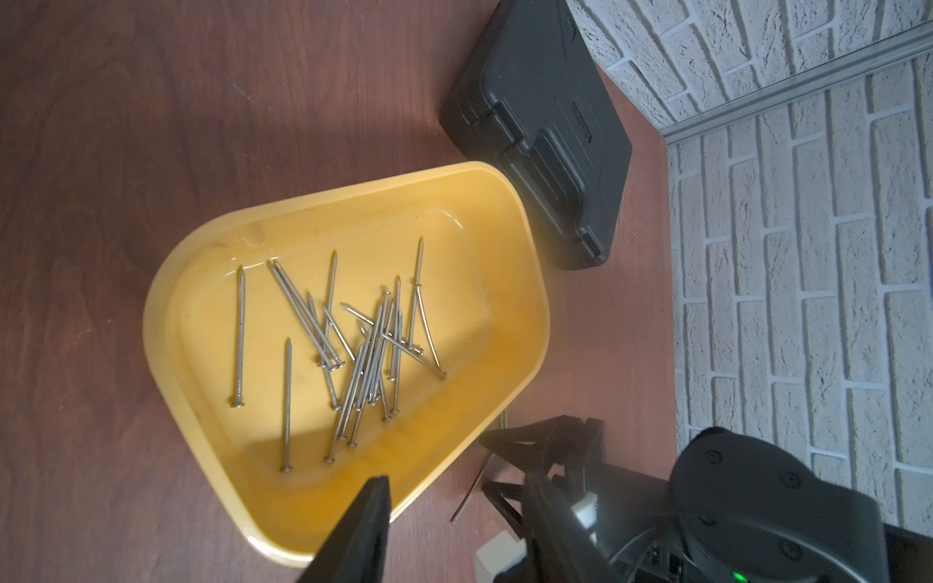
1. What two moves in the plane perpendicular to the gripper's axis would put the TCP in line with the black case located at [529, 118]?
right by 6.2 cm; up by 9.2 cm
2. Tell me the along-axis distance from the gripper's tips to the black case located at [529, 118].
25.5 cm
